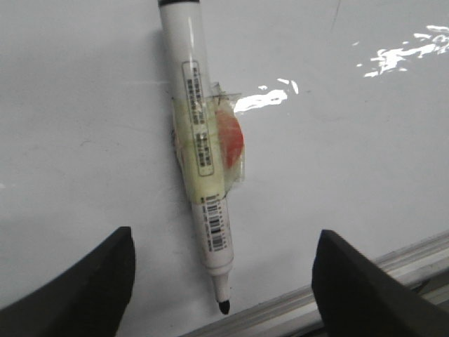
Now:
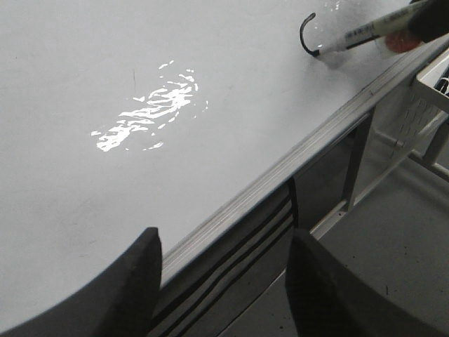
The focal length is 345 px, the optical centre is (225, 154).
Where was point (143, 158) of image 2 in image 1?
[307, 139]
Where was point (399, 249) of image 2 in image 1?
out of view
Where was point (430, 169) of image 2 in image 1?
out of view
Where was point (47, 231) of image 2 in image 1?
[143, 203]
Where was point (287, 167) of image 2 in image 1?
out of view
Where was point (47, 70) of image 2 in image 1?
out of view
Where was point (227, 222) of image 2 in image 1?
hidden
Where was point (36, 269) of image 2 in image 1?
hidden
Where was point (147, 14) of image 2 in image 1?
out of view
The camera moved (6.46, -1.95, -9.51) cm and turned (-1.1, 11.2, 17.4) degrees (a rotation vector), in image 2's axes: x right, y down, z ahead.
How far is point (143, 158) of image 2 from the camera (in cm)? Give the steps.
In image 1: (307, 139)
Lens distortion: small
Without the rotation = (307, 139) rotated by (1.1, -11.2, -17.4) degrees = (230, 120)
Disparity in x = 230 - 143 = 87 px
Pixels from centre = 230 - 225 = 5 px
Depth = (focal length * move right - pixels from centre * move ahead) / disparity = (345 * 6.46 - 5 * (-9.51)) / 87 = (2228.7 - (-47.55)) / 87 = 2276.25 / 87 = 26.2 cm
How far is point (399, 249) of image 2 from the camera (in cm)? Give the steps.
In image 1: out of view, so can't triangulate
Estimated depth ≈ 106.2 cm
